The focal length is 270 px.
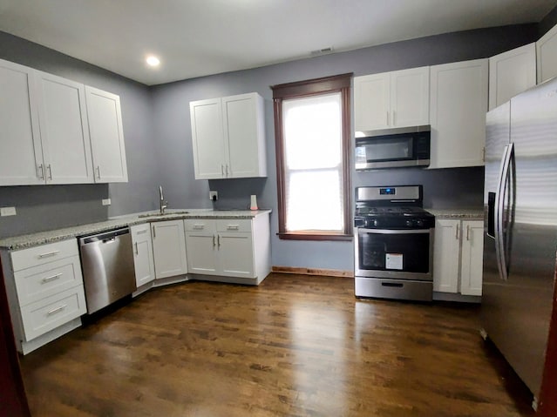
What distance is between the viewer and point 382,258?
9.31ft

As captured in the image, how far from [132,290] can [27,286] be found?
1030 millimetres

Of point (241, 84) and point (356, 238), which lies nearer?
point (356, 238)

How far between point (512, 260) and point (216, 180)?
135 inches

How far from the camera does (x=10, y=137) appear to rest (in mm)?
2267

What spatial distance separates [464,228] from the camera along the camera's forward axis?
8.46ft

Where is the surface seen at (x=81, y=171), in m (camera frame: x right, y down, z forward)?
(-2.11, -0.39, 2.84)

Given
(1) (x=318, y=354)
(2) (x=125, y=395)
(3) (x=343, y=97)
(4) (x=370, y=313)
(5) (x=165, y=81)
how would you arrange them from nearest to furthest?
1. (2) (x=125, y=395)
2. (1) (x=318, y=354)
3. (4) (x=370, y=313)
4. (3) (x=343, y=97)
5. (5) (x=165, y=81)

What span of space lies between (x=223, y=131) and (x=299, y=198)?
4.45ft

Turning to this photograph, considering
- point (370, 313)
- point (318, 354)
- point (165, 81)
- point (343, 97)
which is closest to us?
point (318, 354)

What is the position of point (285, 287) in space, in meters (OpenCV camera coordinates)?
(0.09, 0.99, 3.30)

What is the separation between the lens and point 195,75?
3.83 m

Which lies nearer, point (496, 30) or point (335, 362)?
point (335, 362)

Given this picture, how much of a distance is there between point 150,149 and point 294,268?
2.88 m

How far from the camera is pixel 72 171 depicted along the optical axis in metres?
2.75

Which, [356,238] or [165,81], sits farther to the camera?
[165,81]

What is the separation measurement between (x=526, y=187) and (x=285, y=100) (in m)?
2.79

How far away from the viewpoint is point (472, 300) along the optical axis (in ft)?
8.90

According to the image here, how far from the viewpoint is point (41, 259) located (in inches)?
87.6

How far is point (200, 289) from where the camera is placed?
11.0ft

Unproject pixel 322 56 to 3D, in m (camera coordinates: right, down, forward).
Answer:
(0.55, -1.94, 3.37)

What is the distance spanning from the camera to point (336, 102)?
340 centimetres

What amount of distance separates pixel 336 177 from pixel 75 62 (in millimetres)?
3449
